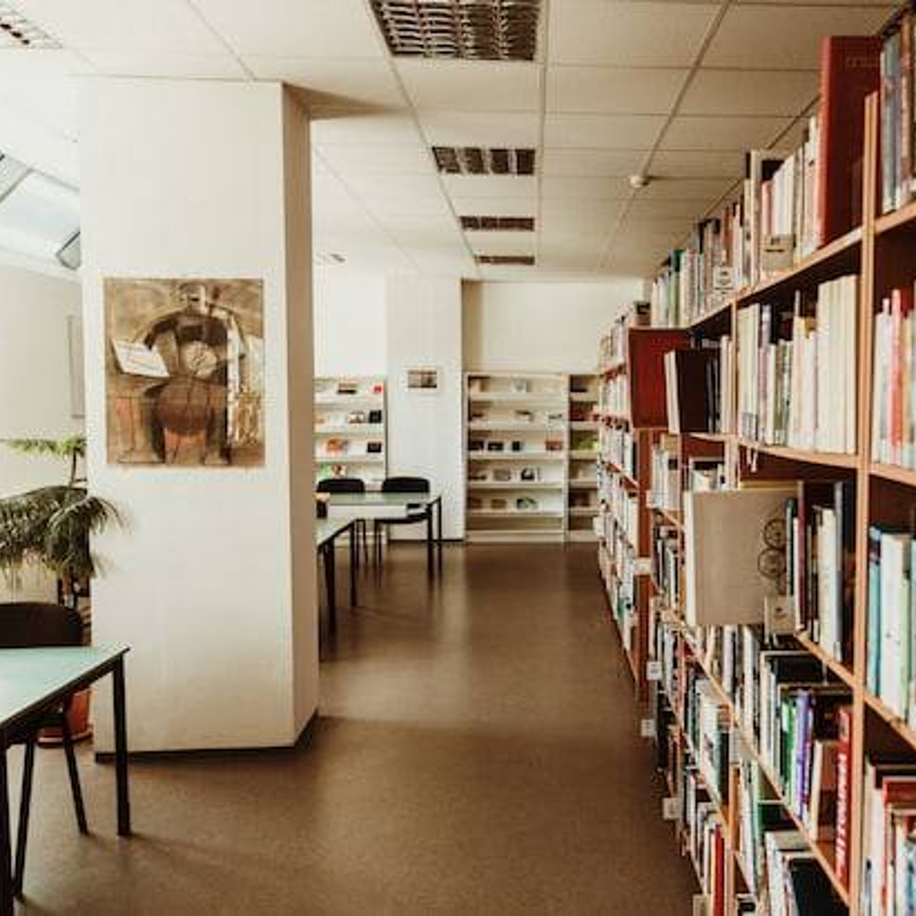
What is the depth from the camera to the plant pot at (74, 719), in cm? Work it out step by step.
Opposite edges: (80, 690), (80, 743)
True size across the line of sight ≈ 24.2 cm
Size in the image = 743 - 690 = 53 px
Focal length ≈ 850 px
Distance = focal length * true size / size in the image = 850 * 24.2 / 53 = 388.1 cm
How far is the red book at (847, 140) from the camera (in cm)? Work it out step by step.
Opposite edges: (852, 35), (837, 239)
True size across the line of sight ≈ 37.2 cm
Size in the image = sqrt((852 - 837)^2 + (239 - 35)^2) = 205 px
Distance = focal length * true size / size in the image = 850 * 37.2 / 205 = 154.2 cm
